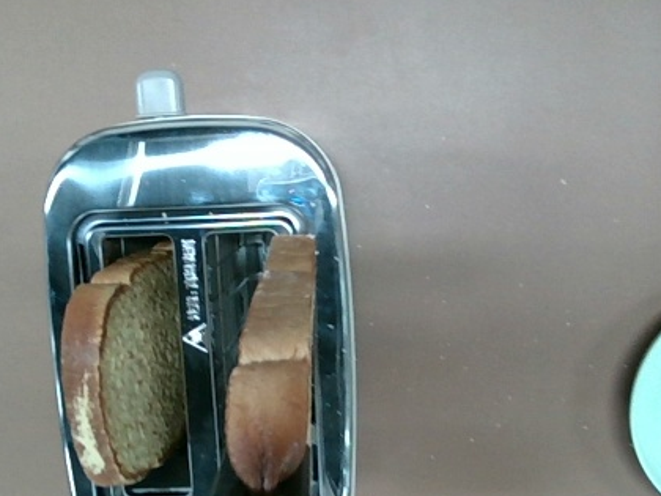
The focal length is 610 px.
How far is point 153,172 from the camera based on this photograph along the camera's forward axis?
0.290m

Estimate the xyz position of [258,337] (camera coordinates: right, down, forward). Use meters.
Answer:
(-0.019, 0.024, 0.161)

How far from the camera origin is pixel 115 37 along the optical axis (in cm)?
46.0

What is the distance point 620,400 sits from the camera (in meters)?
0.497

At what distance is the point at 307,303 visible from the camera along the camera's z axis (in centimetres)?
17.9

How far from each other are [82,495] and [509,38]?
1.366 ft

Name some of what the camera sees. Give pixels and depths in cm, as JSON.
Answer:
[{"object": "silver toaster", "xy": [197, 161], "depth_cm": 28.9}]

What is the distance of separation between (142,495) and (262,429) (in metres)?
0.217

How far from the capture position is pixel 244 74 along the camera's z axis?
1.523 feet

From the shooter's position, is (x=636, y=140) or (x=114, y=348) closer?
(x=114, y=348)

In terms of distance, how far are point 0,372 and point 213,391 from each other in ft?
0.941

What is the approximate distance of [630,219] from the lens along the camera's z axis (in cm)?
47.8

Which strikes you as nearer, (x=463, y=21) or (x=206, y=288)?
(x=206, y=288)

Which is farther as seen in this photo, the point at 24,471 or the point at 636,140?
the point at 24,471

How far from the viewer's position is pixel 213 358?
1.008 ft

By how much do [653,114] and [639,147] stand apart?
26mm

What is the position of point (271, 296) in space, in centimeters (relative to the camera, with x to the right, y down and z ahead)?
(-1.8, 1.5, 18.2)

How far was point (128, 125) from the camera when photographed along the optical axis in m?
0.294
